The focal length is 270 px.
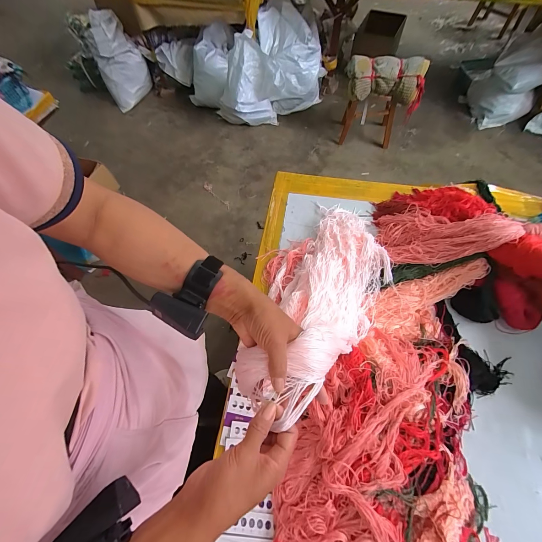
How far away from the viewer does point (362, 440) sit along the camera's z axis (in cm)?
43.7

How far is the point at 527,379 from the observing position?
53.1cm

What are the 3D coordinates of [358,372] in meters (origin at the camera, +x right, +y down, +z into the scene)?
(0.153, 0.178, 0.468)

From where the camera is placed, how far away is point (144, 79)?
2069mm

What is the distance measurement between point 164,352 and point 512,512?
636mm

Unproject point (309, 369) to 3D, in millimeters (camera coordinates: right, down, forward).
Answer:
(47, 118, 321)

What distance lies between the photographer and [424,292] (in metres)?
0.587

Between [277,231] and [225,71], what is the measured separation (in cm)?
173.5

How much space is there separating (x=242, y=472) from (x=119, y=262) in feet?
0.861

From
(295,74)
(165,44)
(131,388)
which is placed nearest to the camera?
(131,388)

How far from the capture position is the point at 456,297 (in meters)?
0.593

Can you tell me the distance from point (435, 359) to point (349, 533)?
320mm

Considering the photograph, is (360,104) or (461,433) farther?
(360,104)

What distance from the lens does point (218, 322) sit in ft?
4.251

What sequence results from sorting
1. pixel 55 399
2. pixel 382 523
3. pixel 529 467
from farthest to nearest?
pixel 529 467, pixel 382 523, pixel 55 399

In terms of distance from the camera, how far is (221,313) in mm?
342

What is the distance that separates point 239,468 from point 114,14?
2.904m

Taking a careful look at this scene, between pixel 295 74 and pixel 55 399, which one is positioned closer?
pixel 55 399

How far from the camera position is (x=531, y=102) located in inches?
69.07

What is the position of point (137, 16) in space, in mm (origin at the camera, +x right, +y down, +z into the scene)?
(-887, -1691, 1769)

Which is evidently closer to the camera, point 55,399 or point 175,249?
point 55,399

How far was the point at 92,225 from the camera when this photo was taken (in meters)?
0.296

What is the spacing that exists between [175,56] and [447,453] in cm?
270.1
